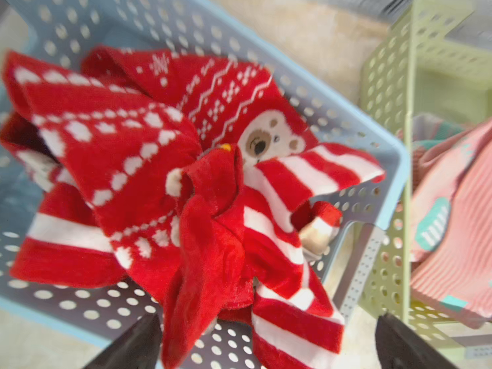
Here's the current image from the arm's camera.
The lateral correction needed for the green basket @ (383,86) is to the right.
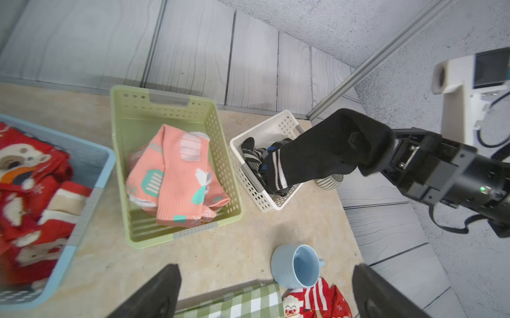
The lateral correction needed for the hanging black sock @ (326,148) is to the right.
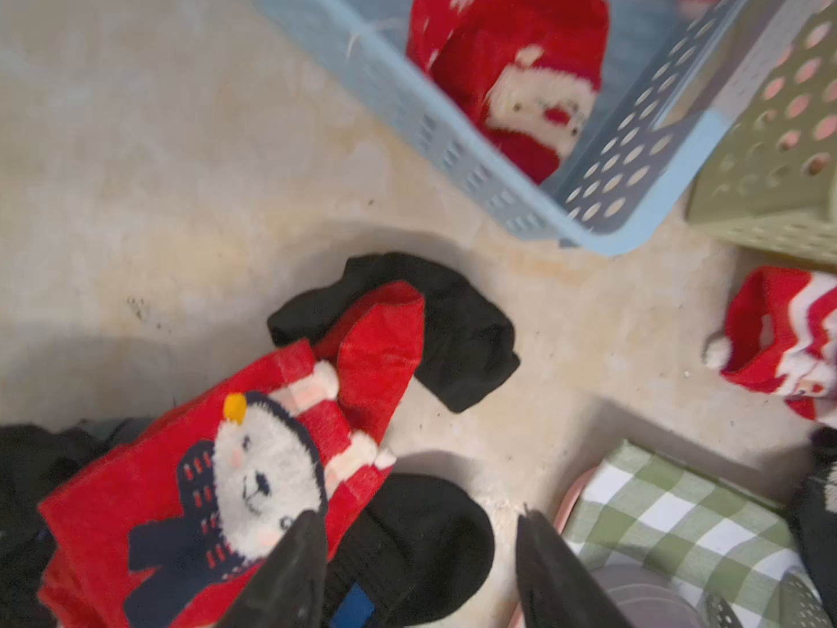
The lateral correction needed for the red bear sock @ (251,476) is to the left.
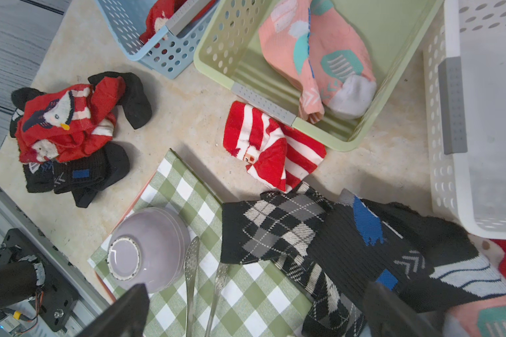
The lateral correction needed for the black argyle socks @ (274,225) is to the right.
